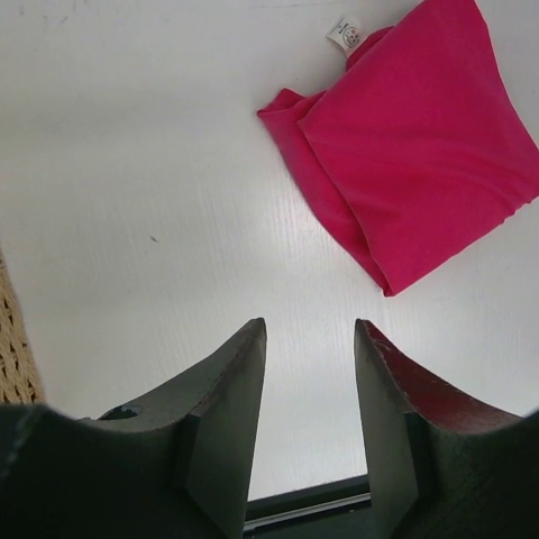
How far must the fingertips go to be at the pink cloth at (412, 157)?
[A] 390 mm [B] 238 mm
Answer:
B
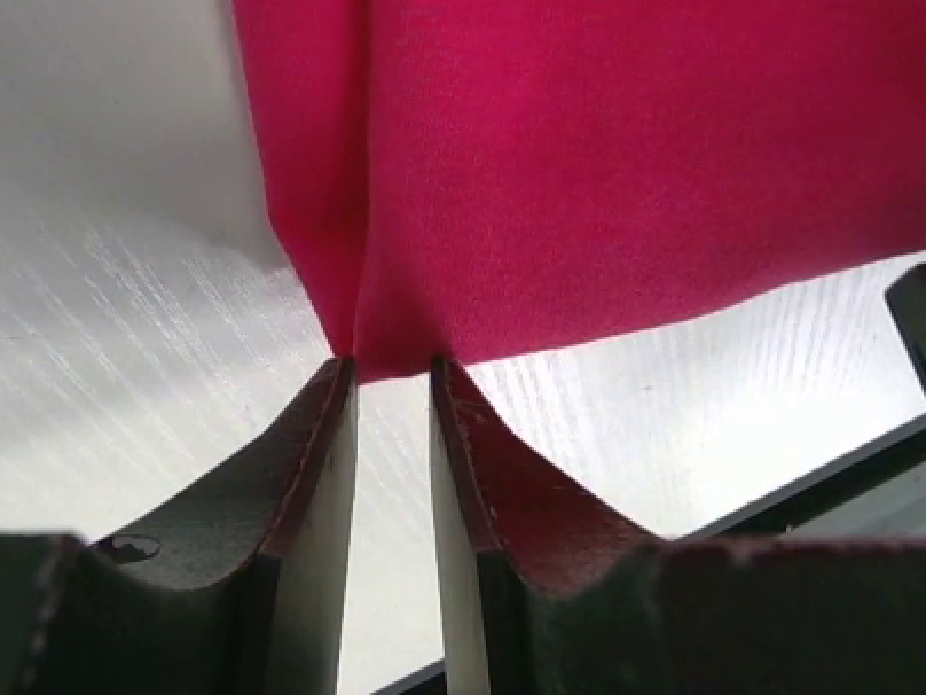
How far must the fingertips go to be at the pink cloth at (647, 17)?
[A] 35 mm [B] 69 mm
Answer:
B
